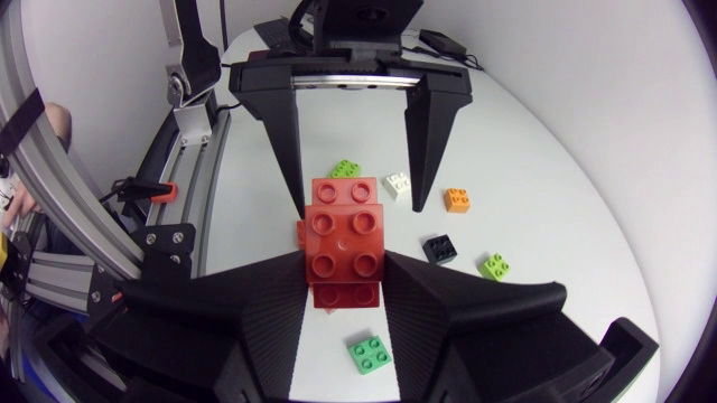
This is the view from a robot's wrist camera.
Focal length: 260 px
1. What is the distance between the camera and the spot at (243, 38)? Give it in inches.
34 in
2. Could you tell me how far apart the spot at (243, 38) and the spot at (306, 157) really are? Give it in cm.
84 cm
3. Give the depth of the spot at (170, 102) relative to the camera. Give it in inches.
12 in
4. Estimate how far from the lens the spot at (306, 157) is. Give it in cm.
40 cm
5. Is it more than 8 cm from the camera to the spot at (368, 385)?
yes
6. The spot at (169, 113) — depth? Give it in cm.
169 cm
